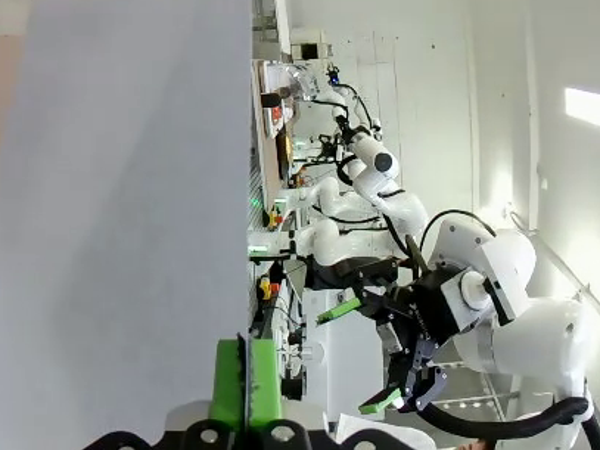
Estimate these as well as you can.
What's the z-distance of pixel (378, 378) from the camera in meters?
=> 2.30 m
Less than 7 m between the lens and pixel (472, 418)? (yes/no)
=> Yes
Estimate depth: pixel (496, 31). [meters]
=> 4.19 m
